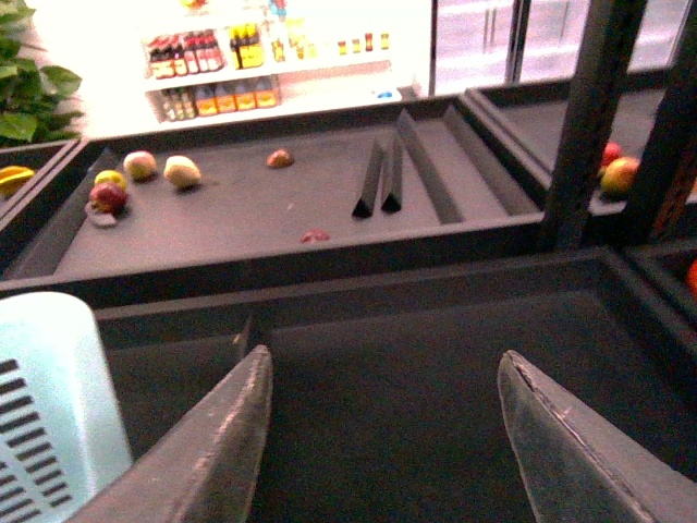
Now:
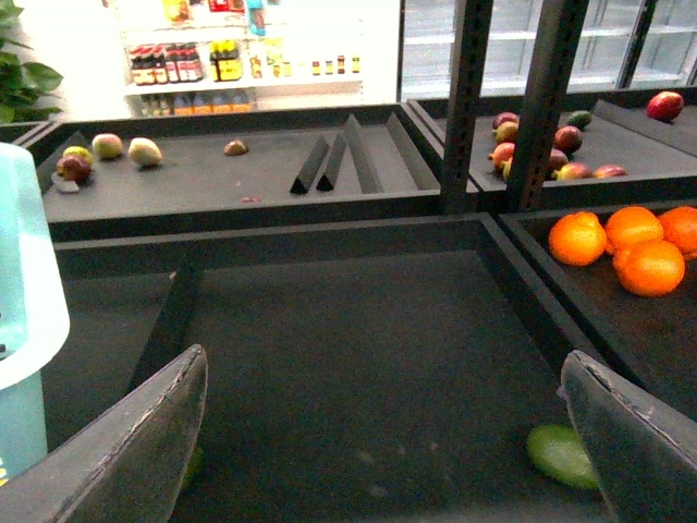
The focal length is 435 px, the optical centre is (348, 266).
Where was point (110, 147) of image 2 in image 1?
[144, 168]
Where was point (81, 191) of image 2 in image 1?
[118, 224]
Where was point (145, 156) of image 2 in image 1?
[183, 178]
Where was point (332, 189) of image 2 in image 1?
[399, 208]
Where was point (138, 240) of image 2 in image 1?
[196, 301]
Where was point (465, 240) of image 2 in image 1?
[581, 279]
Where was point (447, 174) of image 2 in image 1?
[563, 205]
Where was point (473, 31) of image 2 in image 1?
[623, 29]
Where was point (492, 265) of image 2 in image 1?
[624, 315]
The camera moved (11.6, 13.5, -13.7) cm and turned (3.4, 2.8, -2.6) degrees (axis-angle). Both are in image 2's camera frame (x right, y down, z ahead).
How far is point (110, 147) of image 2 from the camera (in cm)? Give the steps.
In image 1: (144, 168)
Lens distortion: small
Corrected for the turn = (144, 168) rotated by (-3.4, -2.8, 2.6) degrees = (124, 183)
Disparity in y = 183 - 147 = 36 px
Pixels from centre = 183 - 266 = -83 px
Depth = (focal length * move down - pixels from centre * move ahead) / disparity = (435 * 13.5 - (-83) * (-13.7)) / 36 = (5872.5 - 1137.1) / 36 = 4735.4 / 36 = 131.5 cm
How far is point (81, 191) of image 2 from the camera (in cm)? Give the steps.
In image 1: (118, 224)
Lens distortion: small
Corrected for the turn = (118, 224) rotated by (-3.4, -2.8, 2.6) degrees = (93, 238)
Disparity in y = 238 - 191 = 47 px
Pixels from centre = 238 - 266 = -28 px
Depth = (focal length * move down - pixels from centre * move ahead) / disparity = (435 * 13.5 - (-28) * (-13.7)) / 47 = (5872.5 - 383.6) / 47 = 5488.9 / 47 = 116.8 cm
